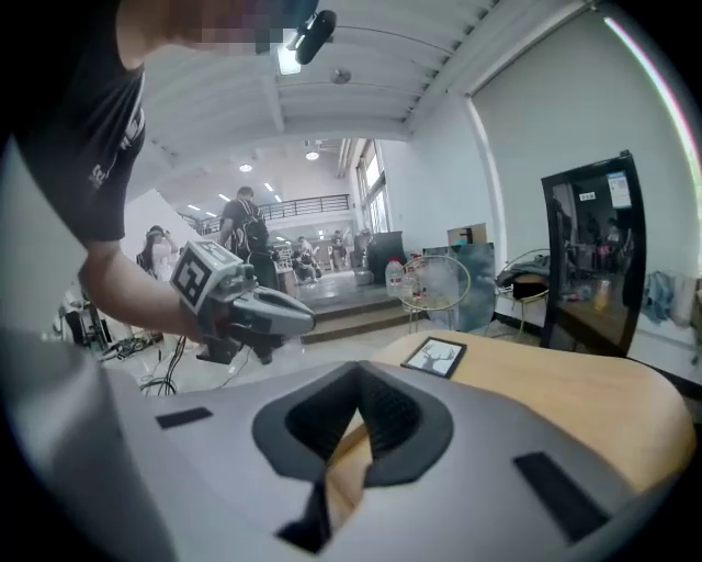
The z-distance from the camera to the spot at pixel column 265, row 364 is 1.31 m.
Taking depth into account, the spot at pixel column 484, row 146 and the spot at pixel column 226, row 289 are 2.28 m apart.
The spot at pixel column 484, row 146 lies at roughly 1.18 m from the camera.
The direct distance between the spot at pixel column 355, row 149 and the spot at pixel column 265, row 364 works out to 6.86 m.
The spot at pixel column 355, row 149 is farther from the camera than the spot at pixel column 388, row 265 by 2.97 m.
